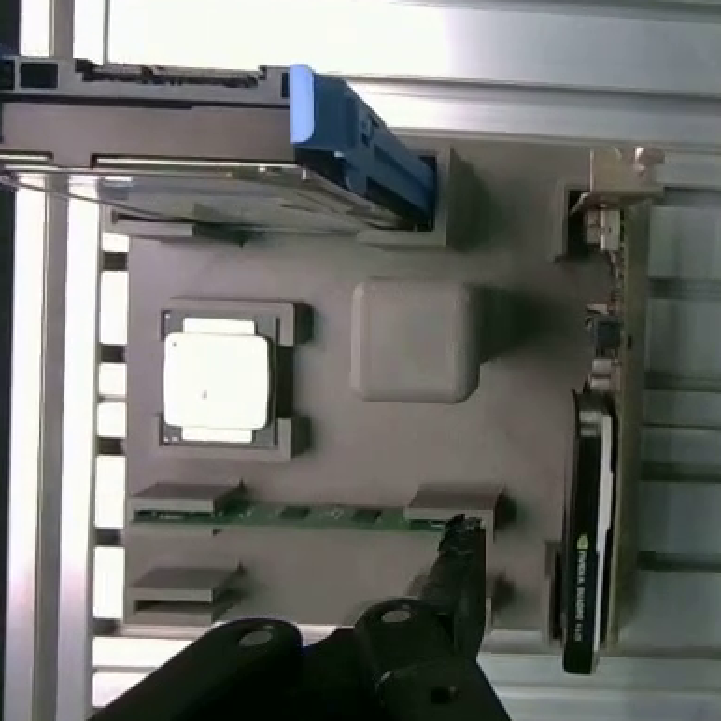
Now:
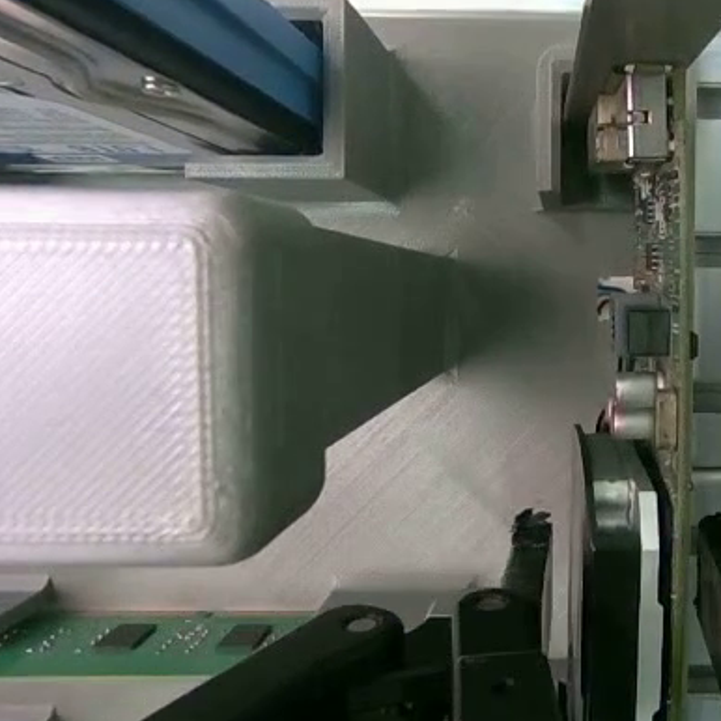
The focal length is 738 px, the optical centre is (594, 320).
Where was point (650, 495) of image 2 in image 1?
[608, 418]
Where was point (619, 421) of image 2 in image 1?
[593, 382]
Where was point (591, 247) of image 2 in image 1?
[584, 284]
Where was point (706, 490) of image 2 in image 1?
[651, 438]
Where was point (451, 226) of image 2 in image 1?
[498, 269]
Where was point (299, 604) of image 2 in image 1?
[394, 502]
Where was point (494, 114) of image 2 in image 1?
[526, 201]
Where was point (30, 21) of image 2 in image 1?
[354, 199]
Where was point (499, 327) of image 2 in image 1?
[526, 332]
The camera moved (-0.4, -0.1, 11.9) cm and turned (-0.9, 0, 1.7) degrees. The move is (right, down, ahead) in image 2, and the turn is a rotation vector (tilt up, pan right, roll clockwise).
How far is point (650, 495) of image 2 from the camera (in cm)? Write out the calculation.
In image 1: (608, 418)
Lens distortion: small
Without the rotation = (608, 418) rotated by (0.9, 0, -1.7) degrees = (611, 406)
Shift in y = 406 - 495 = -89 px
Pixels from centre = 406 - 320 = 86 px
Depth = (focal length · move down - pixels from centre · move ahead) / shift = (738 · (-0.1) - 86 · 11.9) / (-89) = (-73.8 - 1023.4) / (-89) = -1097.2 / (-89) = 12.3 cm
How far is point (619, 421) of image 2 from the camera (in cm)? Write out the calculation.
In image 1: (593, 382)
Lens distortion: small
Without the rotation = (593, 382) rotated by (0.9, 0, -1.7) degrees = (595, 370)
Shift in y = 370 - 421 = -51 px
Pixels from centre = 370 - 320 = 50 px
Depth = (focal length · move down - pixels from centre · move ahead) / shift = (738 · (-0.1) - 50 · 11.9) / (-51) = (-73.8 - 595) / (-51) = -668.8 / (-51) = 13.1 cm
